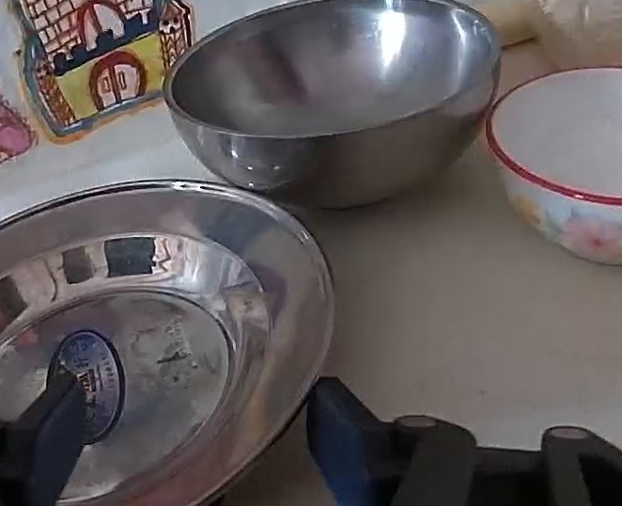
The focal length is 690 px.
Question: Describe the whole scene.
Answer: A shallow metal dish, a deep metal bowl and a white bowl with a red rim and flowers sit on a pale surface. A colorful drawing of a castle-like building is in the upper left. Dark gripper parts show along the bottom edge.

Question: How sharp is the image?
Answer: Somewhat soft and grainy

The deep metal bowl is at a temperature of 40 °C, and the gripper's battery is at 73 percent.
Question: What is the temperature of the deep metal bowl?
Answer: The deep metal bowl is at 40 °C.

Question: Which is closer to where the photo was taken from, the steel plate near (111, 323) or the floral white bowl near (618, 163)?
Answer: steel plate

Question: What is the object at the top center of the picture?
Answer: A shiny metal bowl

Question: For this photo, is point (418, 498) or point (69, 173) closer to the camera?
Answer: point (418, 498)

